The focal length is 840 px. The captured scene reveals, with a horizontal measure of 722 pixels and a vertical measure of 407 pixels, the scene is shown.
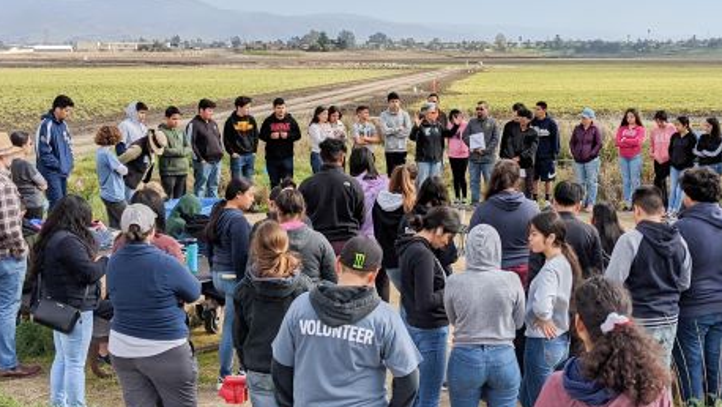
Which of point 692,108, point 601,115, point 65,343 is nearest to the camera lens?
point 65,343

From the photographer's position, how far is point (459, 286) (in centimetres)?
441

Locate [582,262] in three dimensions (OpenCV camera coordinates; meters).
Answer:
(1.41, 0.38, 5.28)

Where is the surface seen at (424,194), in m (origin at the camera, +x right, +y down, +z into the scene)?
(0.42, -0.06, 5.48)

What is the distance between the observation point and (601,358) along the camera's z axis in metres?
2.97

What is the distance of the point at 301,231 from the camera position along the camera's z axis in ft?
17.2

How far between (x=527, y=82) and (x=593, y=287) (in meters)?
64.7

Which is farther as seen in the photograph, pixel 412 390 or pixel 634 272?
pixel 634 272

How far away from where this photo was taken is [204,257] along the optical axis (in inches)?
305

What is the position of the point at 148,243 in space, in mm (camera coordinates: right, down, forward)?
(-1179, 219, 4877)

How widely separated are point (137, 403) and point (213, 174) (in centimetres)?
865

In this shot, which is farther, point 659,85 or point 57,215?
point 659,85

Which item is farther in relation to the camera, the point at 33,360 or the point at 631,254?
the point at 33,360

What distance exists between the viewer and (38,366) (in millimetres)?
7338

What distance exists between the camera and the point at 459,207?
13.4m

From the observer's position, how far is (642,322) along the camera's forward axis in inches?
193

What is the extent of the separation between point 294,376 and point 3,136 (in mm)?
3977

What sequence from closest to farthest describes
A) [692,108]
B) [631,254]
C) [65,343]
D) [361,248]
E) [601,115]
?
[361,248] → [631,254] → [65,343] → [601,115] → [692,108]

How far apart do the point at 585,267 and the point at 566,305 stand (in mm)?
515

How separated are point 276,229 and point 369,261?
0.78 meters

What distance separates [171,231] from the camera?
7.83m

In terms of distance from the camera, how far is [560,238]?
190 inches

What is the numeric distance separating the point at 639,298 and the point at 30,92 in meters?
55.5
